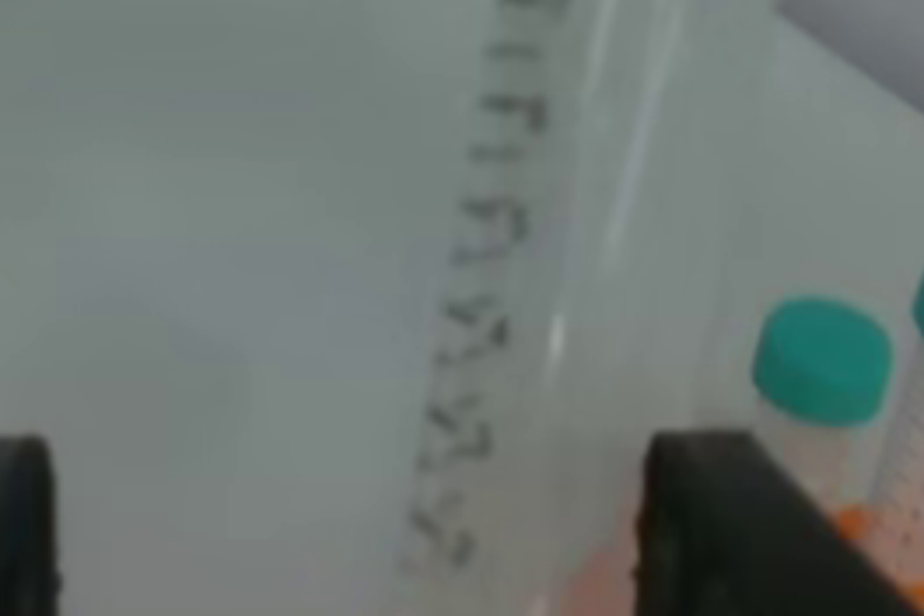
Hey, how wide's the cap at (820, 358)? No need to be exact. about 2cm
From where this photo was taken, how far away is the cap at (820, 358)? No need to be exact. about 34cm
